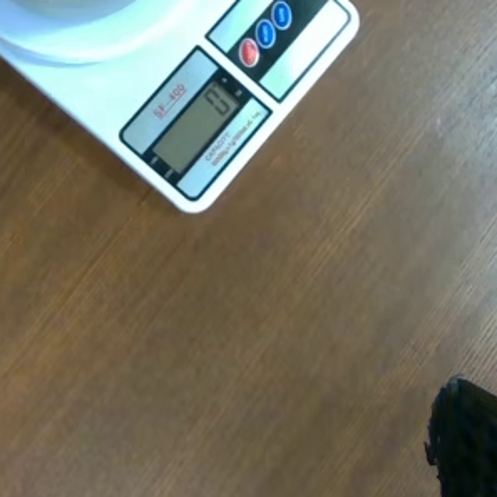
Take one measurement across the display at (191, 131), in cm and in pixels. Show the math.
Real size ≈ 5.2 cm
Endpoints: (165, 163), (226, 92)
Size in the image = √((226 − 165)² + (163 − 92)²) = 94 px
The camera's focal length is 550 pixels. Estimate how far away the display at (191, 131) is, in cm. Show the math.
Depth = focal length × real size ÷ size in the image = 550 × 5.2 ÷ 94 = 30.4 cm
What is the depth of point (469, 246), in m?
0.309
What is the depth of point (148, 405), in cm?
29.5
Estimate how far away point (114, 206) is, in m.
0.308
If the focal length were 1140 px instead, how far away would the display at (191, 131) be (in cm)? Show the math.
Depth = focal length × real size ÷ size in the image = 1140 × 5.2 ÷ 94 = 63.1 cm
